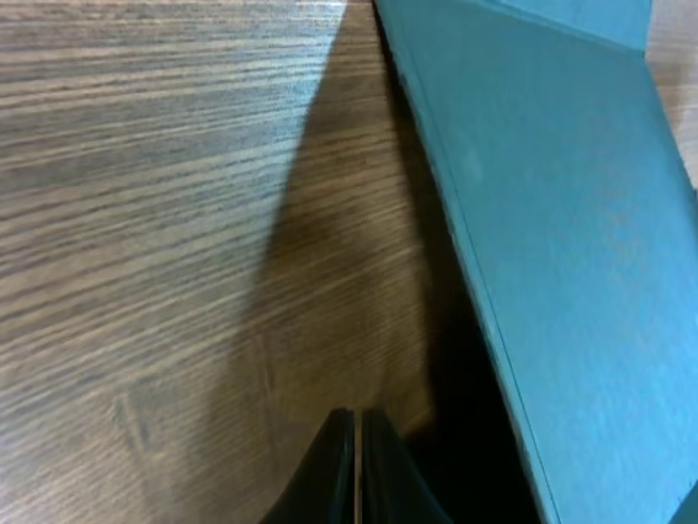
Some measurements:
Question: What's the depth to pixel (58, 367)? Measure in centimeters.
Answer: Depth: 10.1 cm.

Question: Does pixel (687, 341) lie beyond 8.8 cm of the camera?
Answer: yep

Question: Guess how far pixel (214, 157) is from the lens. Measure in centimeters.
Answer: Around 11.3 cm.

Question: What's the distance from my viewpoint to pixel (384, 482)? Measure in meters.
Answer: Close to 0.063 m.

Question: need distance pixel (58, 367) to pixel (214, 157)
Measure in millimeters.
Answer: Best guess: 57 mm.

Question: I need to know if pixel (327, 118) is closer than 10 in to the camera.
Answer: yep

